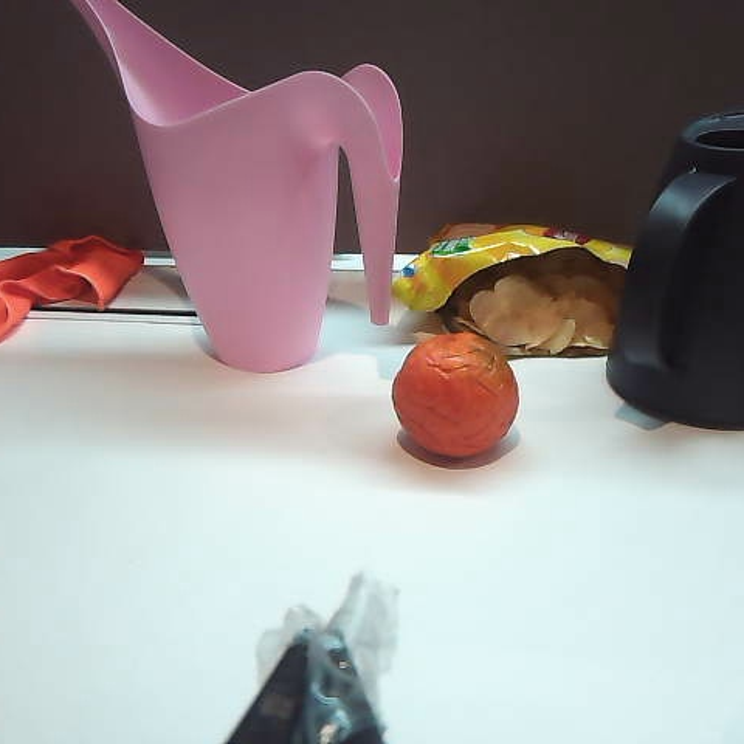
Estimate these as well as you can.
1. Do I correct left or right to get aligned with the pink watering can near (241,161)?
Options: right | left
left
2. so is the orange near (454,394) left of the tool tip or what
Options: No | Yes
No
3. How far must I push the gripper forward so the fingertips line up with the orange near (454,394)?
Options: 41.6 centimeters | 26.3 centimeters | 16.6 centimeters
26.3 centimeters
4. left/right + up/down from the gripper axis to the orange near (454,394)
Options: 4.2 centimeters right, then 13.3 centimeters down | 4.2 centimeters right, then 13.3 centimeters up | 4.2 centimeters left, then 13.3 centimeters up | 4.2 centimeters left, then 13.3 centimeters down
4.2 centimeters right, then 13.3 centimeters down
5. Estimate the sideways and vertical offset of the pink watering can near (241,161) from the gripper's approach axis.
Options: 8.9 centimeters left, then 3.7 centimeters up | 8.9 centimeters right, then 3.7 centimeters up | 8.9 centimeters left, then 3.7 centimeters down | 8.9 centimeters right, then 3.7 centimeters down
8.9 centimeters left, then 3.7 centimeters down
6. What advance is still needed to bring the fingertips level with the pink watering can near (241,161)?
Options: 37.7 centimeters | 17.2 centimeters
37.7 centimeters
